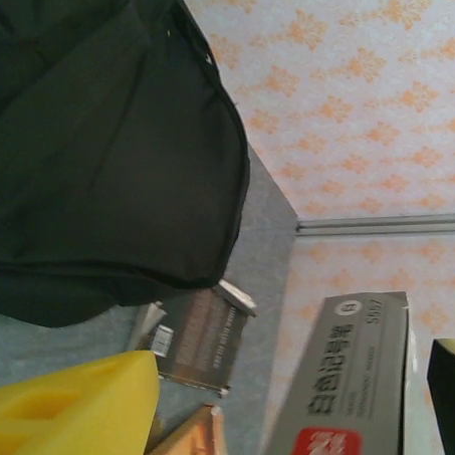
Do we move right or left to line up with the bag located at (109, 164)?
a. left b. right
a.
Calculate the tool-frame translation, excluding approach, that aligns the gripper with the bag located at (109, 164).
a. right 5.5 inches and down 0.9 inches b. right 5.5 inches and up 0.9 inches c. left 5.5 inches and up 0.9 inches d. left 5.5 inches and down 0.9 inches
d.
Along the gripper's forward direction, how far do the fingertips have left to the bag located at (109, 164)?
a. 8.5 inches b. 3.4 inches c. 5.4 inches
a.
